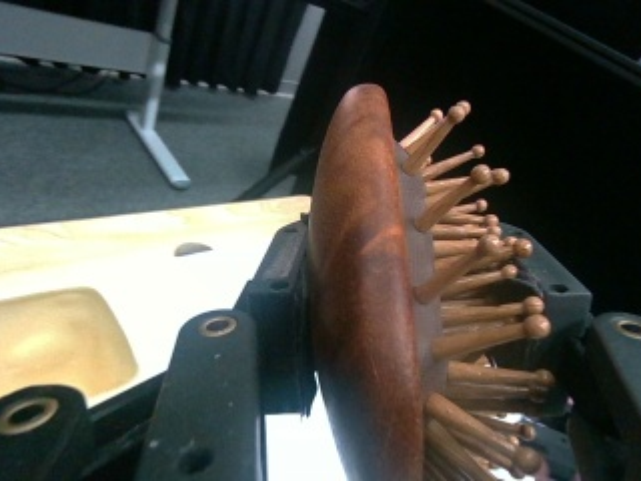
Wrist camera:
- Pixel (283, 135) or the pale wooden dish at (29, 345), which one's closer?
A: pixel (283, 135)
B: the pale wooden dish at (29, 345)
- B
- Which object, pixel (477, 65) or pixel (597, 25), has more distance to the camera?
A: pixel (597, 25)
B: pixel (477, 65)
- B
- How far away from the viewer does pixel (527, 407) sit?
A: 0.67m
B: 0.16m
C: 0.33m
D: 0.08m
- D
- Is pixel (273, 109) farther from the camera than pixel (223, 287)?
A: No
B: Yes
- B
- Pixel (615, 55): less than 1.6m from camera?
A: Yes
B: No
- A
